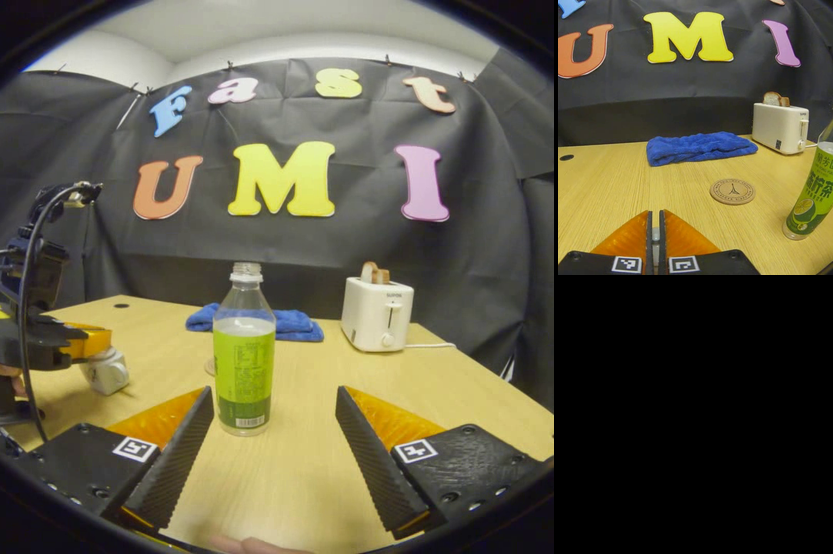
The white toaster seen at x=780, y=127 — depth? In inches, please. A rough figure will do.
~17 inches

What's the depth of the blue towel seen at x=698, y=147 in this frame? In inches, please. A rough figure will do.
~17 inches

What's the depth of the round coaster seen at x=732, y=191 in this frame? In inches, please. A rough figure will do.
~11 inches

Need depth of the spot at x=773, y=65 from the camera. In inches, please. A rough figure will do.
~23 inches

